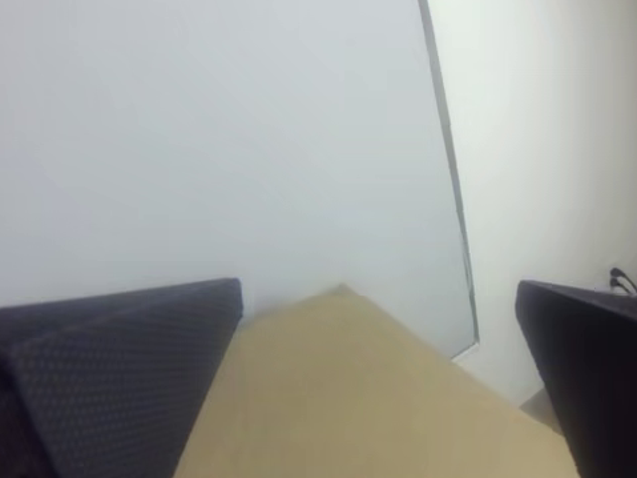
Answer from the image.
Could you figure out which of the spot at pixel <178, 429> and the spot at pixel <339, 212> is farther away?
the spot at pixel <339, 212>
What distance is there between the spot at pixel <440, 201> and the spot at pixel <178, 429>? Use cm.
about 79.3 cm
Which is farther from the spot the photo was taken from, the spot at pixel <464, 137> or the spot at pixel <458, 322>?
the spot at pixel <458, 322>
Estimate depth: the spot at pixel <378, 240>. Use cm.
about 79.7 cm
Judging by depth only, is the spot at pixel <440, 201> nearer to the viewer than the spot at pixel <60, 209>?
nope
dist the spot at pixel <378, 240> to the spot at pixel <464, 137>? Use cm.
about 25.4 cm
